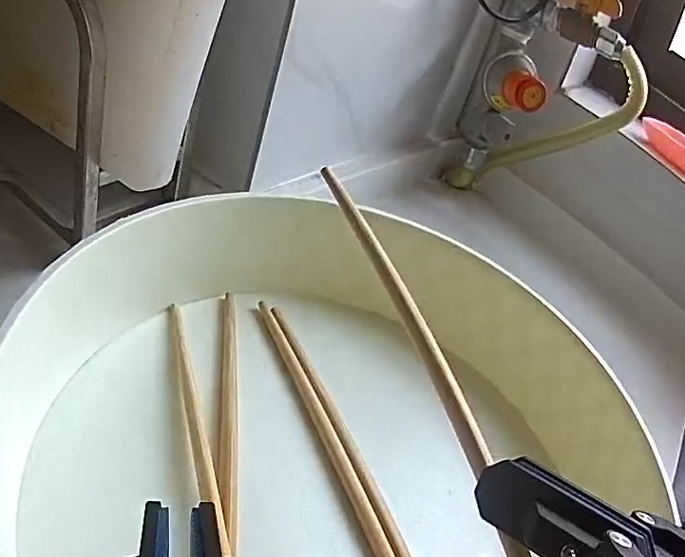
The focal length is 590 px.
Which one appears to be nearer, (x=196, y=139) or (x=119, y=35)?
(x=119, y=35)

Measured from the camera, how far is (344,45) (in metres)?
0.34

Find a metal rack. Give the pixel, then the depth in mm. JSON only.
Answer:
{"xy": [27, 89], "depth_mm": 293}

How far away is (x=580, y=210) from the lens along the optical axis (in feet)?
1.75

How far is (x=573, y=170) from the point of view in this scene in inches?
20.68

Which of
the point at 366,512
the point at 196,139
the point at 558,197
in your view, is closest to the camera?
the point at 366,512

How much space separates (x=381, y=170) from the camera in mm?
464

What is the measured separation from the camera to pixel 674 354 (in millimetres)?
505

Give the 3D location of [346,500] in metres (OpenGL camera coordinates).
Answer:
(0.004, -0.091, -0.230)

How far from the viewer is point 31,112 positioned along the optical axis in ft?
0.98

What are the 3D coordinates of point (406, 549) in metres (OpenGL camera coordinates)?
(0.030, -0.107, -0.218)

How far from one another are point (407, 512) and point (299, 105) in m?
0.23

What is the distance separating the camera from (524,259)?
0.51 meters

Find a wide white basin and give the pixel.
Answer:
[549, 298]

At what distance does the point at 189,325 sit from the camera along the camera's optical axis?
27.3 centimetres

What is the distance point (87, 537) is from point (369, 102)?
339 millimetres

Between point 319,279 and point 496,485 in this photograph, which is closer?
point 496,485

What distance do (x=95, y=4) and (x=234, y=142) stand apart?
4.84 inches

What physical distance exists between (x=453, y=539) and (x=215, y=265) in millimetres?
171
